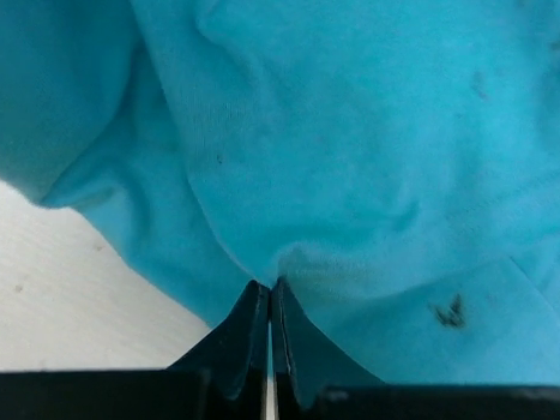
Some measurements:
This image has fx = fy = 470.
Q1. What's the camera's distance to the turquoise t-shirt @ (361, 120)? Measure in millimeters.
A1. 152 millimeters

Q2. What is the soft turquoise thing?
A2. A piece of fabric

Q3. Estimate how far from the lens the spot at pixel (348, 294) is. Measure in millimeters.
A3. 163 millimeters

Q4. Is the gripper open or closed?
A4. Closed, or nearly so

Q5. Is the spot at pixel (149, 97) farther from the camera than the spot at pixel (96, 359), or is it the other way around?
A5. The spot at pixel (96, 359)

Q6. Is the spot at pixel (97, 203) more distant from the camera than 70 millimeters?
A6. Yep

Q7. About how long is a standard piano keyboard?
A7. About 1.2 metres

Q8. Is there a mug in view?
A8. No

